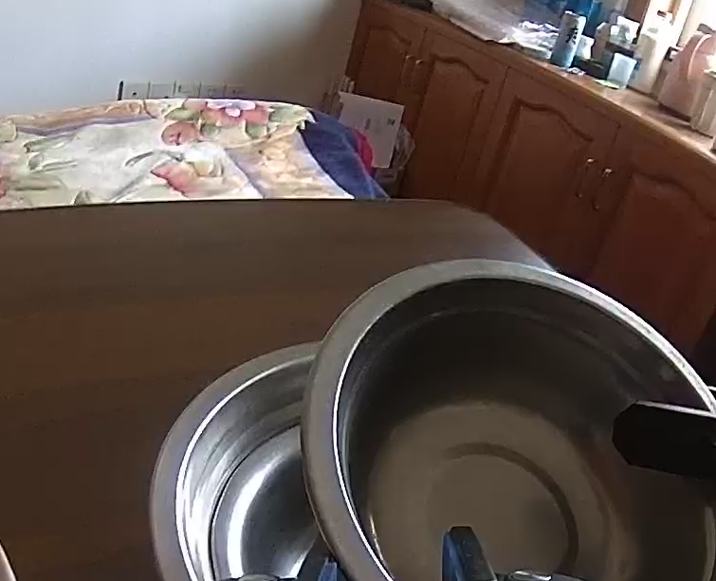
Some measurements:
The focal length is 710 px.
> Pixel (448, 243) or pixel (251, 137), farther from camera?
It would be pixel (251, 137).
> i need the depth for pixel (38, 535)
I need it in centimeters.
The camera is 22.2 centimetres from pixel (38, 535).
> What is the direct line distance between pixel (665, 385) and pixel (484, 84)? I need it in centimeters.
approx 171.4 centimetres
